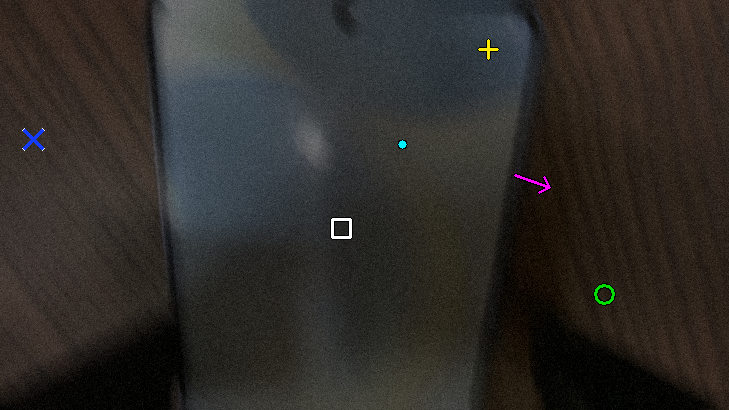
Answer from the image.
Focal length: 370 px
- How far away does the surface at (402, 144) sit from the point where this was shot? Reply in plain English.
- The distance between the lens and the surface at (402, 144) is 8.3 cm.
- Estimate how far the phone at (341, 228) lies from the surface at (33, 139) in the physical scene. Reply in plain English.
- In the real scene, the surface at (33, 139) and the phone at (341, 228) are separated by 7.5 cm, point to point.
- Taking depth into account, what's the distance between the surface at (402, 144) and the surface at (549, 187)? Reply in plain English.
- The 3D distance between the surface at (402, 144) and the surface at (549, 187) comes to 3.8 cm.
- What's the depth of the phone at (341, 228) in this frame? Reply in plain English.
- The z-distance from the camera to the phone at (341, 228) is 8.6 cm.
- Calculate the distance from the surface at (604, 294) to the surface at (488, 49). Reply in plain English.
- From the surface at (604, 294) to the surface at (488, 49) it is 7.0 cm.
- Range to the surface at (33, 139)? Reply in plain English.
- The z-distance from the camera to the surface at (33, 139) is 8.6 cm.
